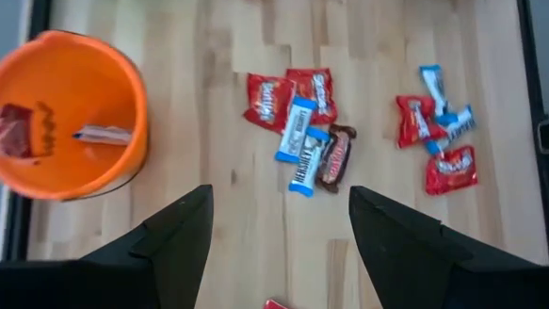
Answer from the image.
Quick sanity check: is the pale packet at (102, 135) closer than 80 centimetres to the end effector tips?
yes

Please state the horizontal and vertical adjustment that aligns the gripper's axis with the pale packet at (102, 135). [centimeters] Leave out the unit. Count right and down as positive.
[-21.5, 7.0]

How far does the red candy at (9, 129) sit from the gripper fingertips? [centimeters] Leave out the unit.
35.1

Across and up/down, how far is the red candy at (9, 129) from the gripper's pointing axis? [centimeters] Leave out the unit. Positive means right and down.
[-27.5, 4.0]

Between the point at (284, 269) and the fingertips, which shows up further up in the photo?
the fingertips

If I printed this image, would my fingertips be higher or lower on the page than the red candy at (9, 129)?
lower

